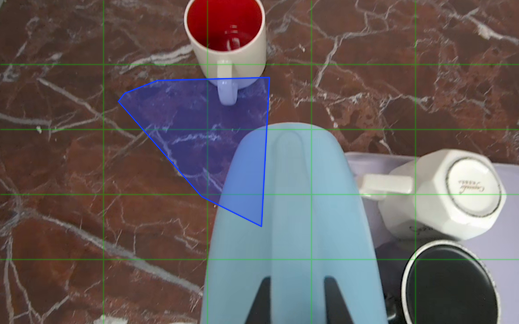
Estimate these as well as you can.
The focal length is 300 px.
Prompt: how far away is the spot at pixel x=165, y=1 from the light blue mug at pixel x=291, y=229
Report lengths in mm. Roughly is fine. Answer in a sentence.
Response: The real-world distance between the light blue mug at pixel x=291, y=229 and the spot at pixel x=165, y=1 is approximately 422 millimeters.

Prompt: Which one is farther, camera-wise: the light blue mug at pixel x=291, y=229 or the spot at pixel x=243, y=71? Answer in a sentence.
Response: Of the two, the light blue mug at pixel x=291, y=229 and the spot at pixel x=243, y=71, the farther is the spot at pixel x=243, y=71.

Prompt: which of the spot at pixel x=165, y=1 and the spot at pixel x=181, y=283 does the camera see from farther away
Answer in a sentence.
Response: Of the spot at pixel x=165, y=1 and the spot at pixel x=181, y=283, the camera is farther from the spot at pixel x=165, y=1.

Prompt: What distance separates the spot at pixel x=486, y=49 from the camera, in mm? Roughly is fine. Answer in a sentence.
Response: The spot at pixel x=486, y=49 lies at roughly 379 millimeters from the camera.

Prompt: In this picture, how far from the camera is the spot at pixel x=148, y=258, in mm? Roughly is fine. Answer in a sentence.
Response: The spot at pixel x=148, y=258 is at a depth of 337 millimeters.

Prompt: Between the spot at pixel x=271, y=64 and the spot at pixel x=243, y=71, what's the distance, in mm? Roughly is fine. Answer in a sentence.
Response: The spot at pixel x=243, y=71 lies at a distance from the spot at pixel x=271, y=64 of about 67 millimeters.

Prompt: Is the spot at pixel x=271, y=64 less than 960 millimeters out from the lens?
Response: Yes

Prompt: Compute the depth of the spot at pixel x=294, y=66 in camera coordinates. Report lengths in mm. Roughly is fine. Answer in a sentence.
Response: As far as I can tell, the spot at pixel x=294, y=66 is 384 millimeters from the camera.

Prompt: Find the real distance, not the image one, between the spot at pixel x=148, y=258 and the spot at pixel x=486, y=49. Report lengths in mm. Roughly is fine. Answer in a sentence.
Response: The direct distance between the spot at pixel x=148, y=258 and the spot at pixel x=486, y=49 works out to 505 millimeters.

